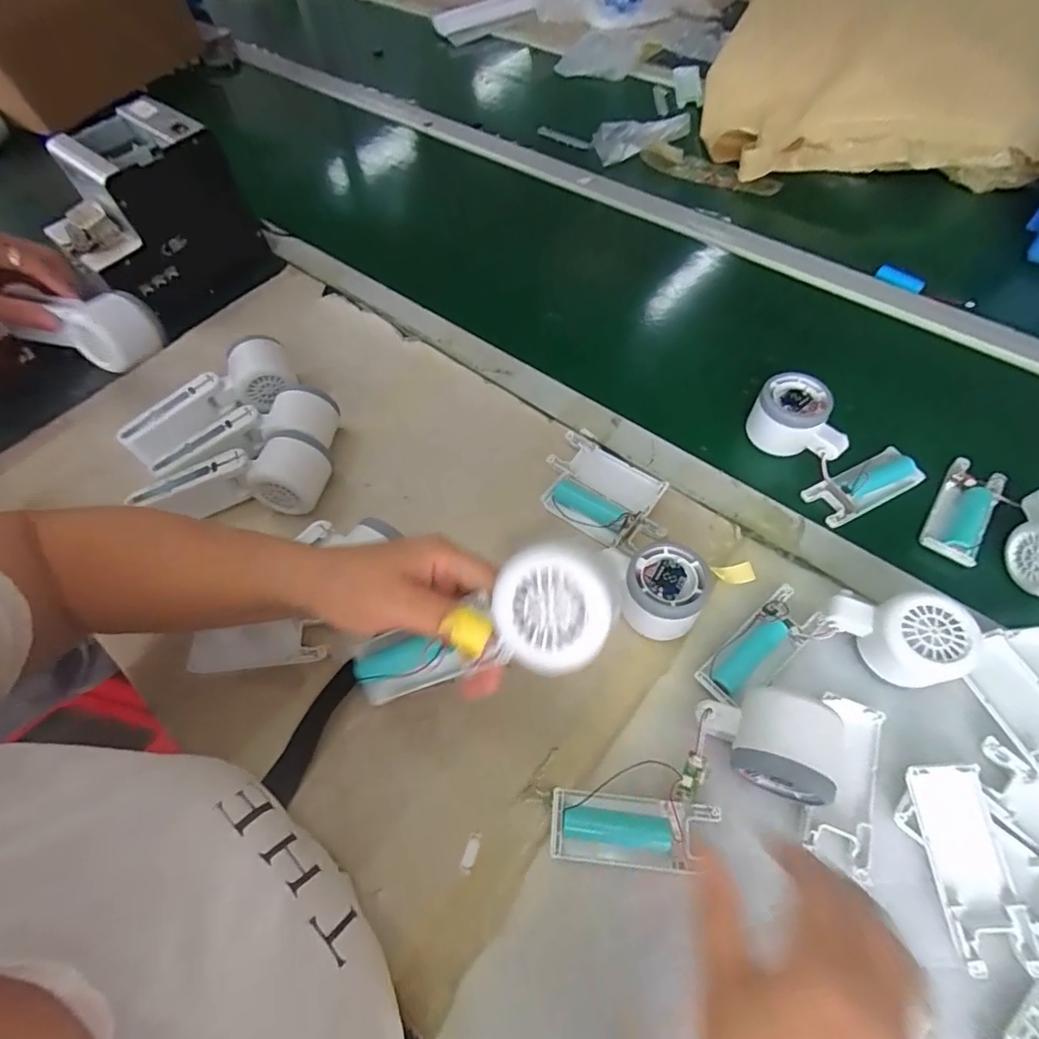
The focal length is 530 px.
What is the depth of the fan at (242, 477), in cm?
47.6
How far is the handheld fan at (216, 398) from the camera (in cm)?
51.9
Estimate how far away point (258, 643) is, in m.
0.405
